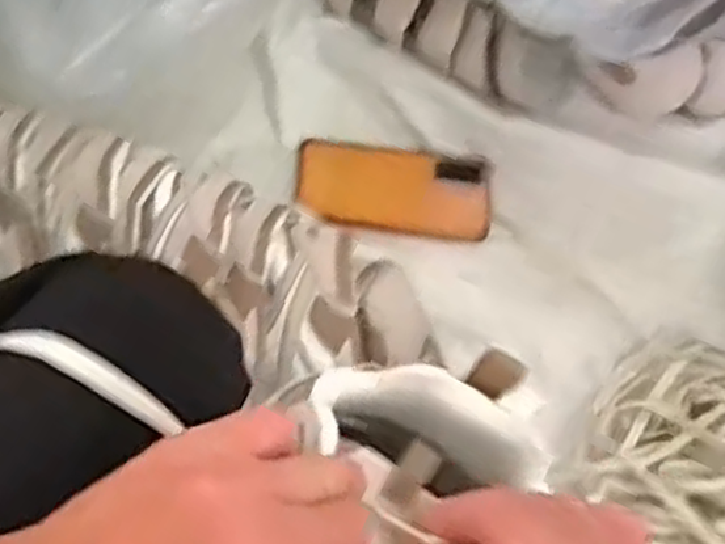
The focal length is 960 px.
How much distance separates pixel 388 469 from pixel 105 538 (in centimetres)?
12.6

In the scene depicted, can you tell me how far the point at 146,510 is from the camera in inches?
10.17

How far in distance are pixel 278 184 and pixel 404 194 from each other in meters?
0.11

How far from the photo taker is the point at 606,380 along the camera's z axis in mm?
788

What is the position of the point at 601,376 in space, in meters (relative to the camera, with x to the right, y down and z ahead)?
(0.178, 0.079, 0.789)

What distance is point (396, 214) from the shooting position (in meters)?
0.84

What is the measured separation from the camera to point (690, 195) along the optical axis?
849 millimetres

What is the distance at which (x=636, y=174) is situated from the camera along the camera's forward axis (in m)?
0.86

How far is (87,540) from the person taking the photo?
254mm

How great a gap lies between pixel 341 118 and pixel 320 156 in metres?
0.04

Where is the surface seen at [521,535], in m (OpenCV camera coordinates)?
(0.045, 0.078, 0.306)

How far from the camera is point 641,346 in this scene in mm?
802

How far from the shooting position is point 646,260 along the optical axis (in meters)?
0.83

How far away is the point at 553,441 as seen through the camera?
76.0 cm

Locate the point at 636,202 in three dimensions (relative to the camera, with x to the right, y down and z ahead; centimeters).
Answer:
(22.5, -6.1, 85.4)

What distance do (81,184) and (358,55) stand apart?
32.2 cm
